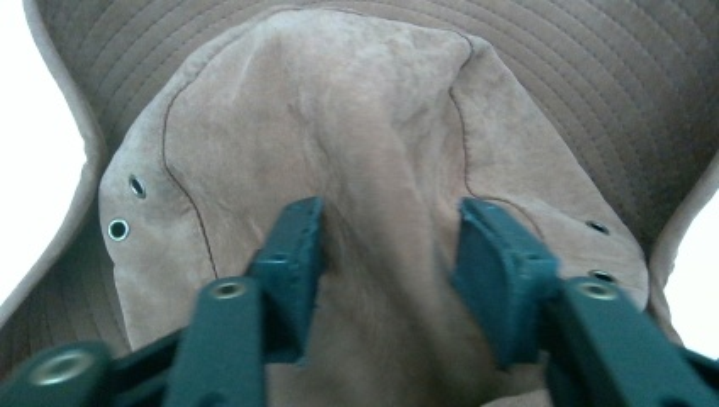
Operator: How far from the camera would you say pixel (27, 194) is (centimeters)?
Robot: About 19.9 cm.
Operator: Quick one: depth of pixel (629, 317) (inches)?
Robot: About 2.5 in.
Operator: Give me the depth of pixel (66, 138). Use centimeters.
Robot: About 20.2 cm.
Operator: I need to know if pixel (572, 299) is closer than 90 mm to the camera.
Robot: Yes.
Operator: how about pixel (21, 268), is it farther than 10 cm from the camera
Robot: Yes.
